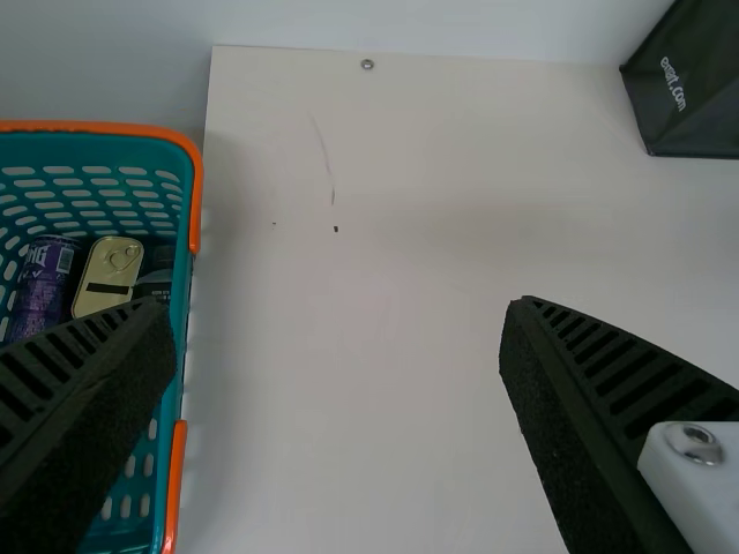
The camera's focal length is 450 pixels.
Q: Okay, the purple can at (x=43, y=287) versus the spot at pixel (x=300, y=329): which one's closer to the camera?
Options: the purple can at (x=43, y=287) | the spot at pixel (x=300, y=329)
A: the spot at pixel (x=300, y=329)
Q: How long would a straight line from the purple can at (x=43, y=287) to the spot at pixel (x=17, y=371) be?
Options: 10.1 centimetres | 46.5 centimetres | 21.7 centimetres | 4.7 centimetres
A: 46.5 centimetres
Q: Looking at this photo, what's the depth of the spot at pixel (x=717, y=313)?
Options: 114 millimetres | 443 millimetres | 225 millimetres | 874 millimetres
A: 443 millimetres
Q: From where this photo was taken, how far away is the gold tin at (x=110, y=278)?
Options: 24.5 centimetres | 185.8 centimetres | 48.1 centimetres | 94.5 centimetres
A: 48.1 centimetres
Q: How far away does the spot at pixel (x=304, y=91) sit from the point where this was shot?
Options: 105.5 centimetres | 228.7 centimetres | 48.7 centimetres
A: 48.7 centimetres
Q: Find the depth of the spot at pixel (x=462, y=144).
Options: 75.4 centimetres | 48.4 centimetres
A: 48.4 centimetres
